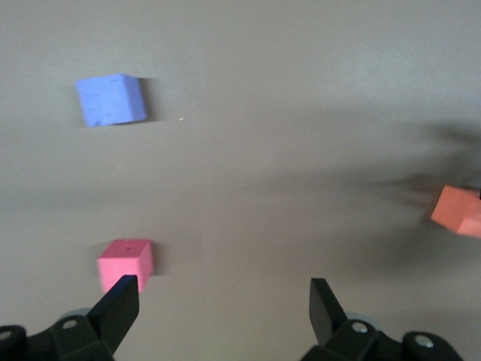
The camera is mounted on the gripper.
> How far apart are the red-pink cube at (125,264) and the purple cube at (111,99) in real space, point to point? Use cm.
23.6 cm
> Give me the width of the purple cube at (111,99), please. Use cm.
8.3 cm
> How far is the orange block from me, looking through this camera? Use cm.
43.9 cm
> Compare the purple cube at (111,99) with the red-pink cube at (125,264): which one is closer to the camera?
the purple cube
